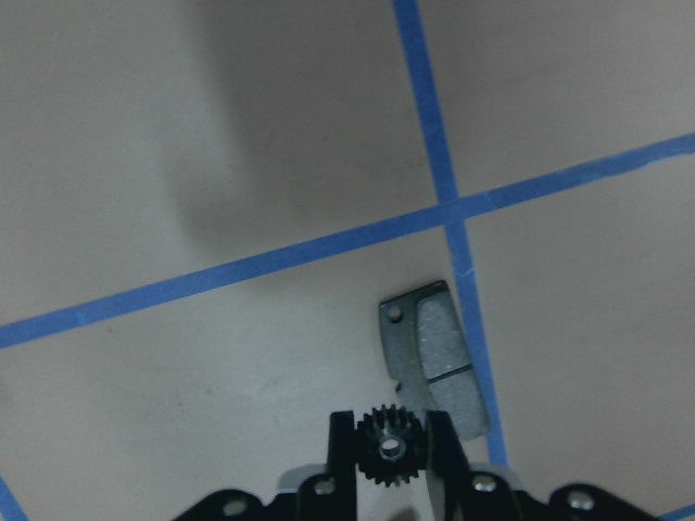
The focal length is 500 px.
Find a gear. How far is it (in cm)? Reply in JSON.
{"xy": [392, 442], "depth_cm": 14.0}
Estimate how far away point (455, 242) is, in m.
0.24
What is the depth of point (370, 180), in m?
0.22
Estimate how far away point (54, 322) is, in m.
0.22
